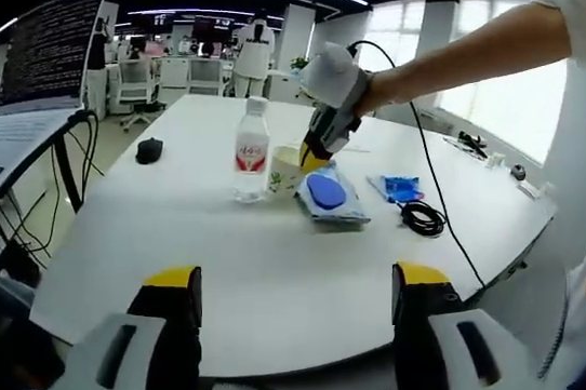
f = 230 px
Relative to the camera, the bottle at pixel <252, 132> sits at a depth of 333mm.
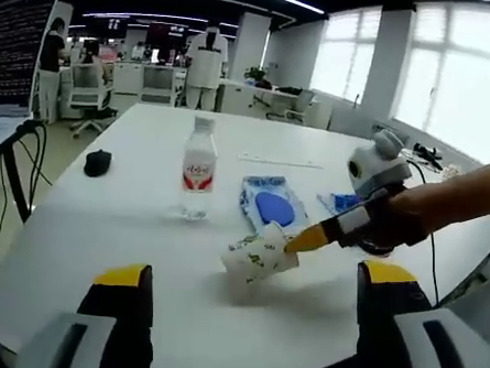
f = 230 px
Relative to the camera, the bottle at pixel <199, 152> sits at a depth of 336mm.
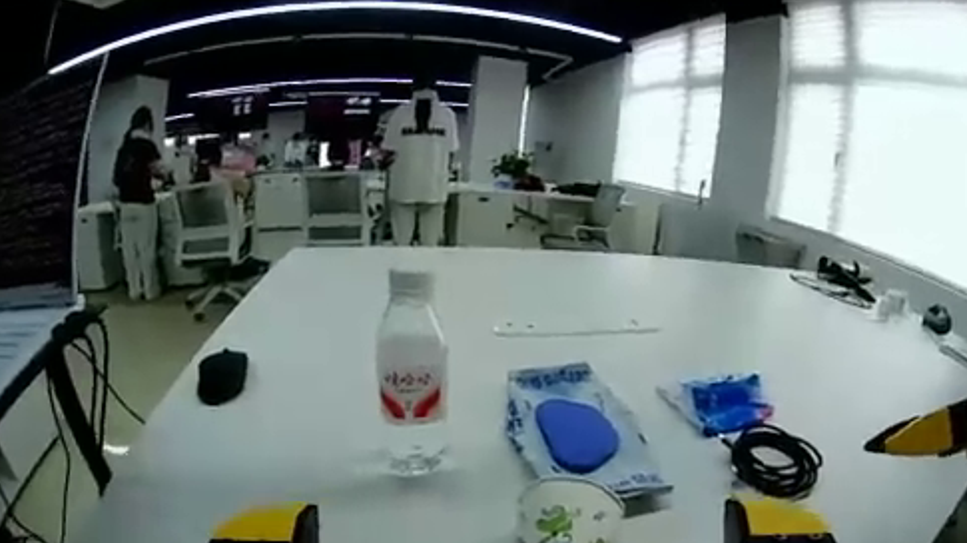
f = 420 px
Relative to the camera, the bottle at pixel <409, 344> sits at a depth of 289mm.
